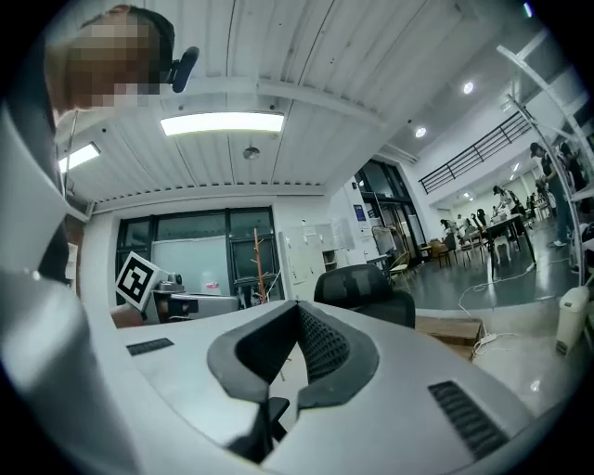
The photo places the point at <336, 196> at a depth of 333.9 cm.
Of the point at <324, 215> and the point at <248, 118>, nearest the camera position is the point at <248, 118>.
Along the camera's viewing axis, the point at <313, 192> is 309.6 cm out.
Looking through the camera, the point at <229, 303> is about 17.4 cm away.
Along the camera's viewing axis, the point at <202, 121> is 94.5 cm out.
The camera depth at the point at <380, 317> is 51.4 cm.
